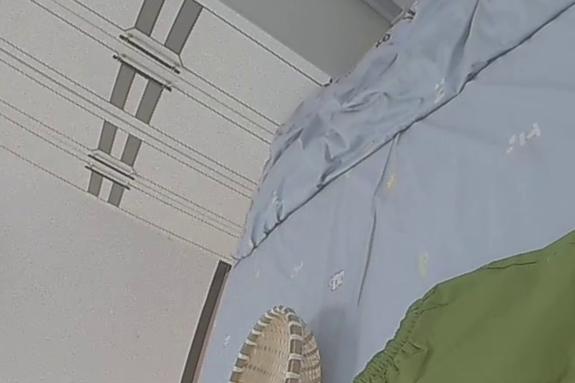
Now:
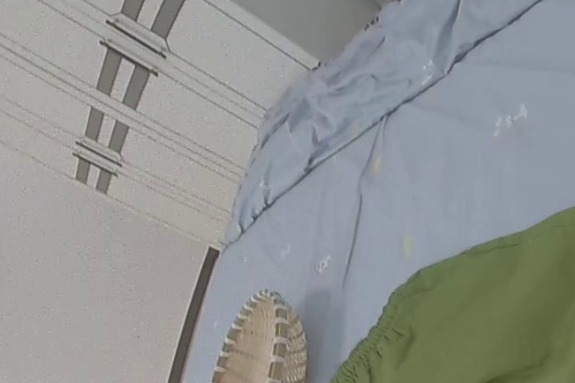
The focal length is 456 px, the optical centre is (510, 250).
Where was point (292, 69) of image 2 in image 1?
[305, 85]
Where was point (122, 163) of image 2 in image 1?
[134, 177]
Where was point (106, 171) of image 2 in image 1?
[118, 184]
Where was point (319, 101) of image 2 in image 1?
[332, 117]
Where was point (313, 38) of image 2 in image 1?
[326, 55]
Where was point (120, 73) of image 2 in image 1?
[133, 88]
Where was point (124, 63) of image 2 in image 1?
[138, 77]
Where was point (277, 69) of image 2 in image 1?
[290, 85]
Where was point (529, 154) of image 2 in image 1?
[544, 173]
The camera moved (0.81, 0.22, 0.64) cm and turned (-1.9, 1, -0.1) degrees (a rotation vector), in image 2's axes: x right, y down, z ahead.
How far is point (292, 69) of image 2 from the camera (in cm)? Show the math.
Match in image 1: (305, 85)
Lens distortion: too large to triangulate
Estimated depth: about 136.3 cm
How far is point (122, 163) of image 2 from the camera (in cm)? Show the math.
Match in image 1: (134, 177)
Lens distortion: too large to triangulate
Estimated depth: about 166.5 cm
